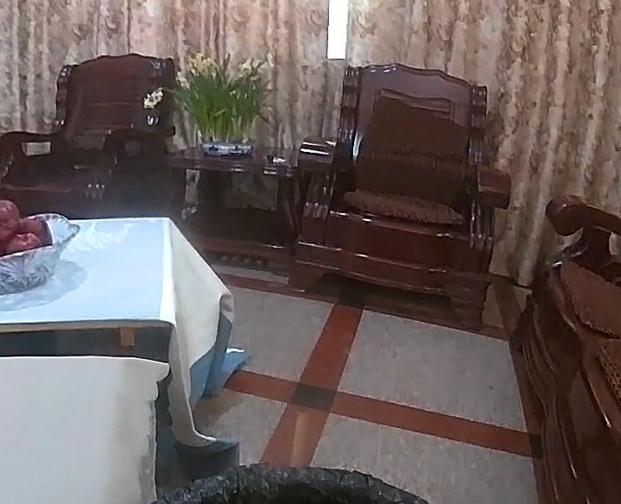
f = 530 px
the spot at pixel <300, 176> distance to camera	2.3 metres
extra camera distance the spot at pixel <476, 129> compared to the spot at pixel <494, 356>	0.6 metres
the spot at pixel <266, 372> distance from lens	1.6 metres
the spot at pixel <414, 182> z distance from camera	2.5 metres
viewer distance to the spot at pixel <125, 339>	0.8 metres
